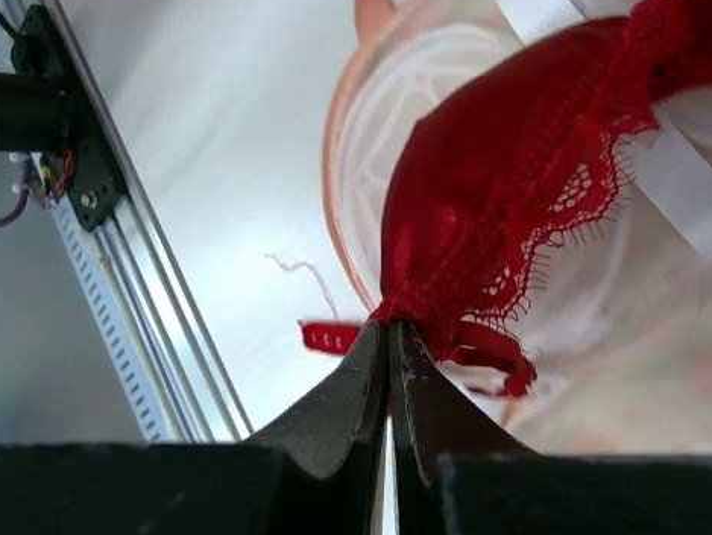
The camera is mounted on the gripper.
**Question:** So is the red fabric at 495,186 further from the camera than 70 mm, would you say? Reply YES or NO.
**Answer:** YES

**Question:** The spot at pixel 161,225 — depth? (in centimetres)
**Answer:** 46.4 cm

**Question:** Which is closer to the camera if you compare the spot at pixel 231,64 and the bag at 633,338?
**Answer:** The bag at 633,338

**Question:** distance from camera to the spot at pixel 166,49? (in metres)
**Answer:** 0.431 m

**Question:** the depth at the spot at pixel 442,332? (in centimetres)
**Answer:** 14.7 cm

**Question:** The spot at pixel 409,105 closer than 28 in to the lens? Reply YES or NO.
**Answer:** YES

